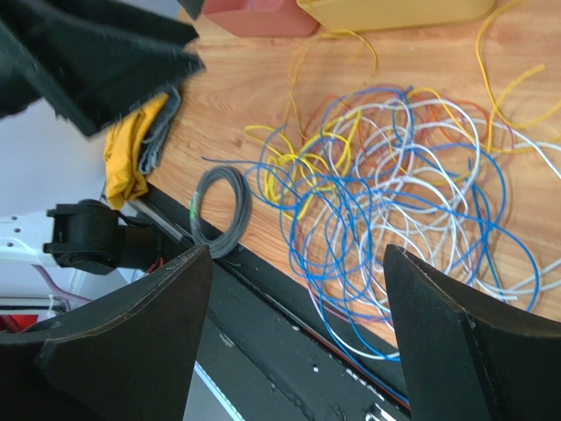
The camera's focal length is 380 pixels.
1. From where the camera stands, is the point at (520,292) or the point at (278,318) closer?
the point at (520,292)
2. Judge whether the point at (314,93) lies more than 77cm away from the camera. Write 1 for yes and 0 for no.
0
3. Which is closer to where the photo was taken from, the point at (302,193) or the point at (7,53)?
the point at (7,53)
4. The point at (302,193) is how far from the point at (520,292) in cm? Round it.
approx. 22cm
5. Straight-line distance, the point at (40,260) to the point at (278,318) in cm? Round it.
approx. 31cm
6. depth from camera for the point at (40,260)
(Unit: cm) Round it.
approx. 47cm
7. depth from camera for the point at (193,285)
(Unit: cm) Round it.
approx. 13cm
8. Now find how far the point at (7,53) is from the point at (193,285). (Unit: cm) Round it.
approx. 19cm
